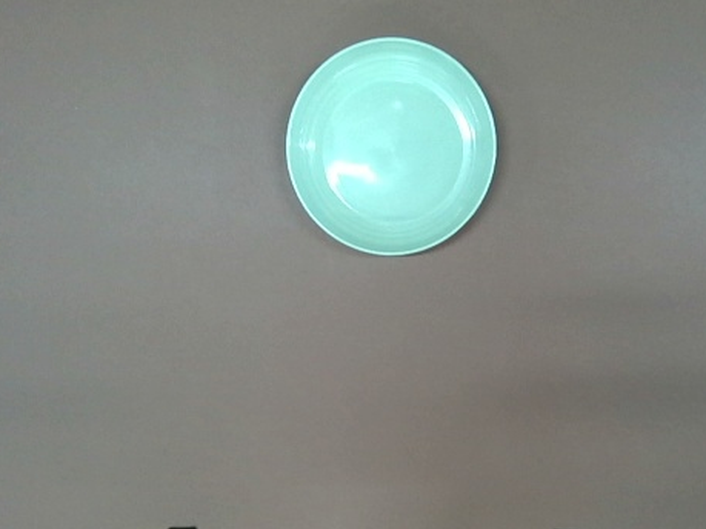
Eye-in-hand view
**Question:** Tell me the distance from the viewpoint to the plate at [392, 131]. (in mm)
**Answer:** approx. 583 millimeters

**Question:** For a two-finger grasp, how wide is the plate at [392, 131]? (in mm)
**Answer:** approx. 200 millimeters

